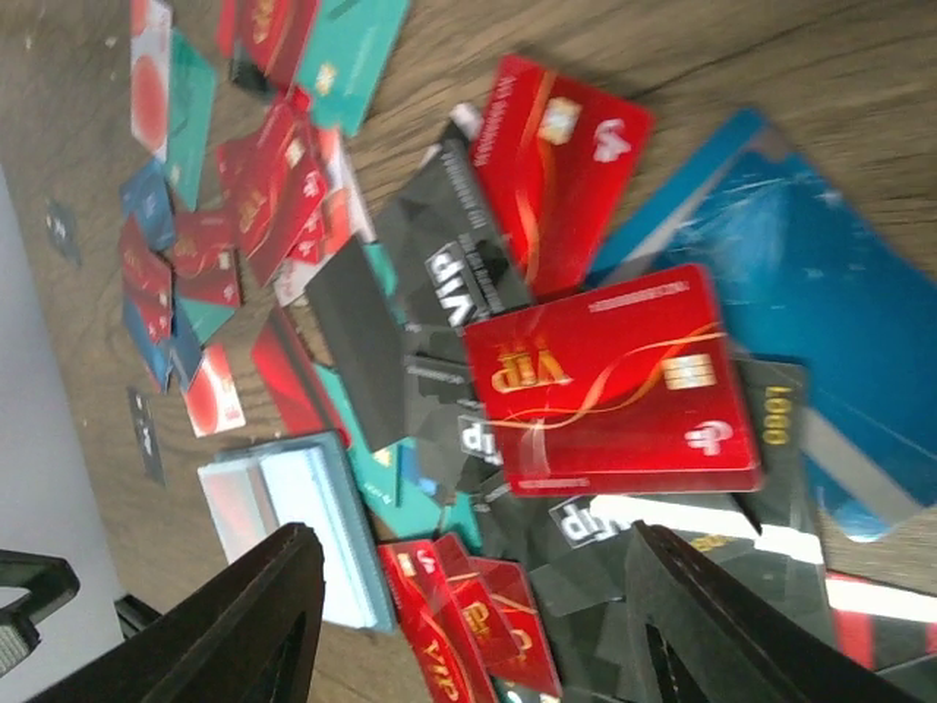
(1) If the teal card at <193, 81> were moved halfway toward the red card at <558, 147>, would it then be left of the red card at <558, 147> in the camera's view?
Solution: yes
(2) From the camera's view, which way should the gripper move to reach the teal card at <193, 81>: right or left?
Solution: left
